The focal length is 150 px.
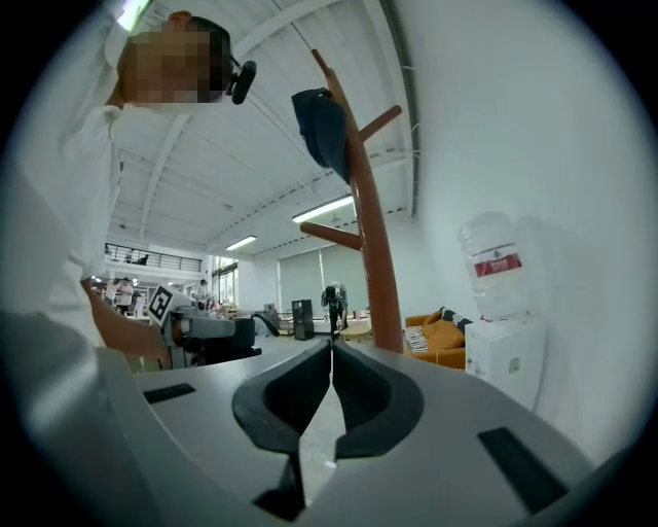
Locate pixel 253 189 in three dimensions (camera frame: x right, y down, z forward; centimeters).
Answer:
(-132.8, -124.6, 233.8)

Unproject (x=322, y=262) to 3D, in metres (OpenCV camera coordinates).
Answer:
(-0.266, 0.005, 4.614)

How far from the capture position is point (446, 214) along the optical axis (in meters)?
1.46

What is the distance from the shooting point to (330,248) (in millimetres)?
4557

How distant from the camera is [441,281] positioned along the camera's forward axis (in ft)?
7.28

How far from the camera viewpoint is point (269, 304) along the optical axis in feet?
14.80

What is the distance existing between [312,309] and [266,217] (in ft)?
8.95

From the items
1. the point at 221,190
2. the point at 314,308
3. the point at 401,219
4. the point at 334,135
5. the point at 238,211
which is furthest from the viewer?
the point at 314,308

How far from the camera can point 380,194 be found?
2.92 m

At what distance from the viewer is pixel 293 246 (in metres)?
4.66

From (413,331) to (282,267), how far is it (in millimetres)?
4057

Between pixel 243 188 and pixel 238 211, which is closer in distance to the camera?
pixel 243 188

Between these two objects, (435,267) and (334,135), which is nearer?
(334,135)

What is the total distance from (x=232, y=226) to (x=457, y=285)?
4432 mm

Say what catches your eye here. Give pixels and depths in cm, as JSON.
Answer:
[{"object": "dark blue cap", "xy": [321, 130], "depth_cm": 16.6}]

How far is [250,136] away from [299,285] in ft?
12.73

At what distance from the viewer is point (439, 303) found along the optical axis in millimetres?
2493

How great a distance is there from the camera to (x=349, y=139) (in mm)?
181
